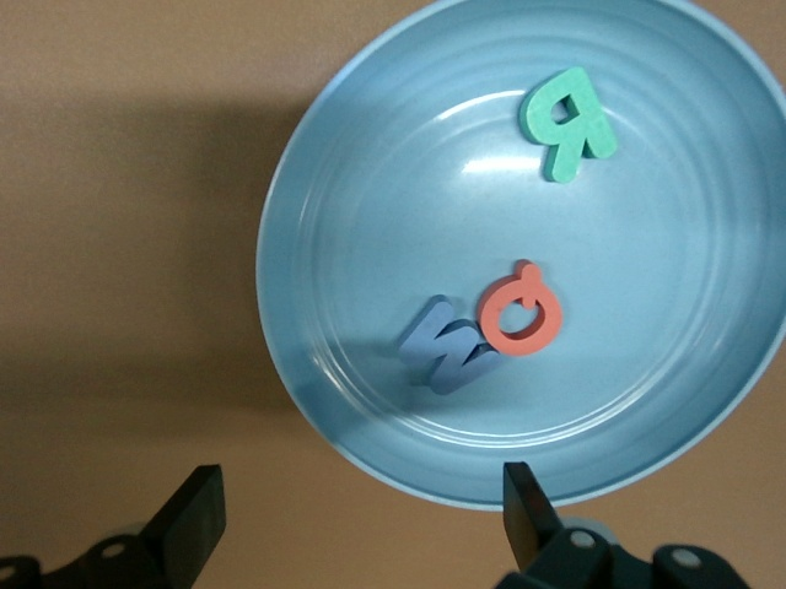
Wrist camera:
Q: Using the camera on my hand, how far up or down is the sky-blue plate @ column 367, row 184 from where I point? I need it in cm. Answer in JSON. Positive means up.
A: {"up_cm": 9.9}
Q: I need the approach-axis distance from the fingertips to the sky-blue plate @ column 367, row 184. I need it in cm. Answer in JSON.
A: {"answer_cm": 2.1}
